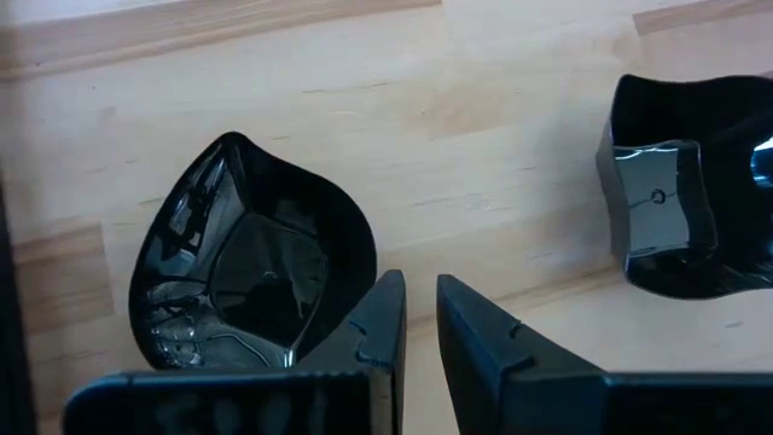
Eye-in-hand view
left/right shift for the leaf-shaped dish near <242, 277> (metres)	0.068 left
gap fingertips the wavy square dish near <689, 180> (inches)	6.3
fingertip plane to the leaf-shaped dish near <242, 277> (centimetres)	3.8
